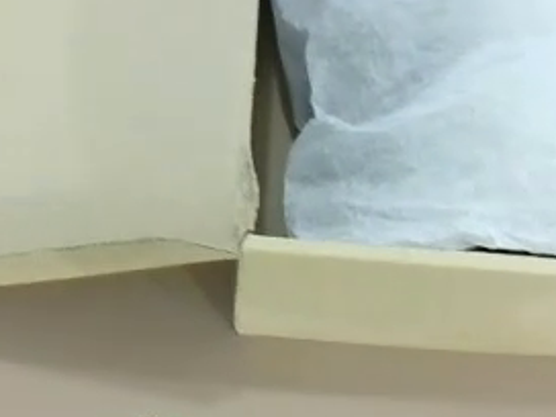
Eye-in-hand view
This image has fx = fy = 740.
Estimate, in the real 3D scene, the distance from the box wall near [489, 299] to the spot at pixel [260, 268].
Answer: My estimate is 8.2 cm.
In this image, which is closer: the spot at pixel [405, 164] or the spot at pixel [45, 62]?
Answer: The spot at pixel [405, 164] is nearer the lens.
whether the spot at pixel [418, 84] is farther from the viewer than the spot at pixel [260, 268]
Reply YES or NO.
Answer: YES
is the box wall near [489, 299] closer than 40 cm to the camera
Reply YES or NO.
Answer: YES
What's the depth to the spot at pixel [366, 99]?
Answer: Roughly 28.5 cm.
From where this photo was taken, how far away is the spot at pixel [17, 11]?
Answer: 34.4 cm or so.
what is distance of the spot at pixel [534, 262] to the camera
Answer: It's about 22.0 cm away.
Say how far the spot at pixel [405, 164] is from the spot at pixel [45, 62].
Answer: That's roughly 16.2 cm.
